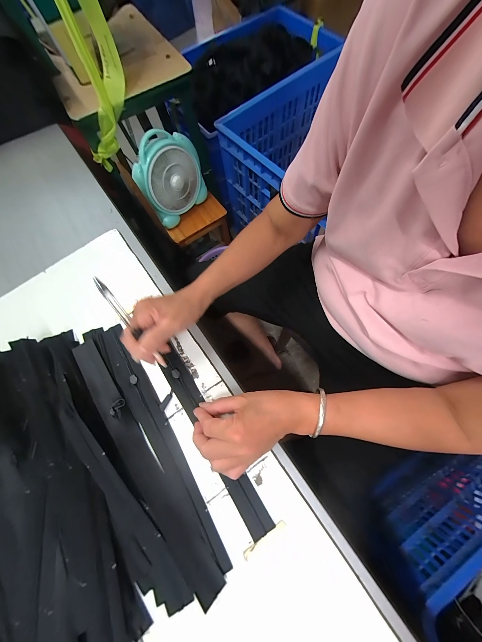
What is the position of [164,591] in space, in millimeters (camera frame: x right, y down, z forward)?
(-87, 308, 257)

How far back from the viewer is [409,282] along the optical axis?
0.258 metres

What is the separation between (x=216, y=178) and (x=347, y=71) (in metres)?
0.952

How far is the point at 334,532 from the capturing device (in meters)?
0.268

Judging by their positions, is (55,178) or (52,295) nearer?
(52,295)

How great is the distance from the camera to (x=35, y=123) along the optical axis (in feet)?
1.780

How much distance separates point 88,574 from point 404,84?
51.2cm

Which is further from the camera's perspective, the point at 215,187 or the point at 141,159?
the point at 215,187

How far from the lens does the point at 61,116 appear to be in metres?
0.545

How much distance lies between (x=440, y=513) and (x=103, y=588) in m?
0.613

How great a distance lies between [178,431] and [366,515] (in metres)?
0.577

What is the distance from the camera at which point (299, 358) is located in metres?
1.055

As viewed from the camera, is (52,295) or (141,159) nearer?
(52,295)

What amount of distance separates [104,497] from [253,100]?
3.563ft

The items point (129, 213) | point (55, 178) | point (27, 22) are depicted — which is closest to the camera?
point (55, 178)

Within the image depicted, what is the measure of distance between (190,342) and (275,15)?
1748 mm

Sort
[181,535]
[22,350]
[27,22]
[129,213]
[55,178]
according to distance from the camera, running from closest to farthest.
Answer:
[181,535]
[22,350]
[55,178]
[27,22]
[129,213]

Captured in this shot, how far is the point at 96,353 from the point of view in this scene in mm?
342

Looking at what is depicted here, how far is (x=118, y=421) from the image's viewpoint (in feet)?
1.016

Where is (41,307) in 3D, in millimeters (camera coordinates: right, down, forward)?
(-371, -25, 421)

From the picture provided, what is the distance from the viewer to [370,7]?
0.161 metres

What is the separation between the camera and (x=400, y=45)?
0.152 m

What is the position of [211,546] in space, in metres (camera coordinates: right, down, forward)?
(-0.035, 0.268, 0.268)
